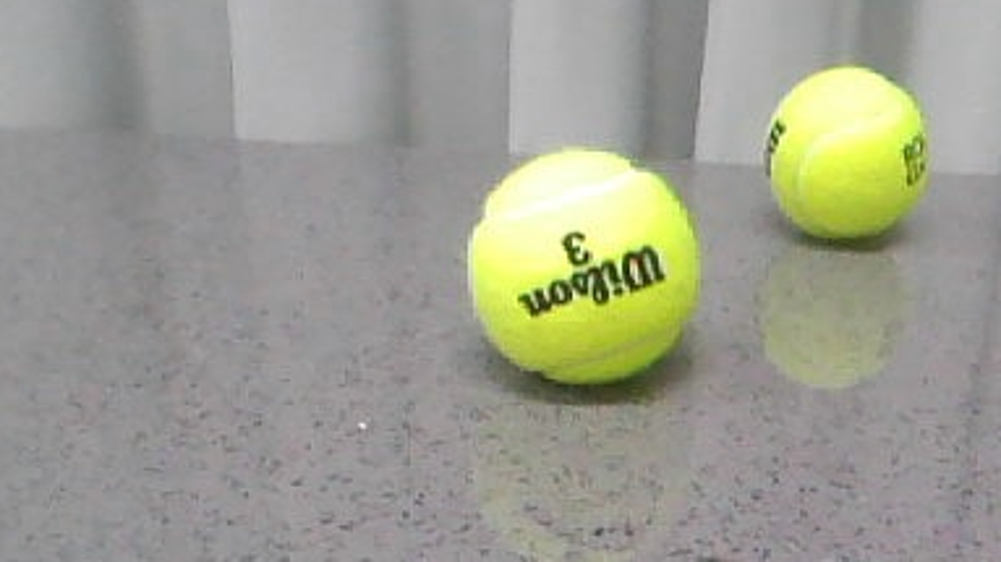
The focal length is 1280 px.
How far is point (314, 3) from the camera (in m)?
0.611
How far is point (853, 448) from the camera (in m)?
0.357
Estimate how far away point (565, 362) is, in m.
0.368
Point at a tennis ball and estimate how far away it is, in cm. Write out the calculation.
Location: (586, 249)
Edge pixels: (584, 150), (584, 382)
Size in pixels = 382 - 150 = 232 px
Physical size ≈ 6.8 cm
Depth = focal length * physical size / size in pixels = 1280 * 6.8 / 232 = 37.5 cm
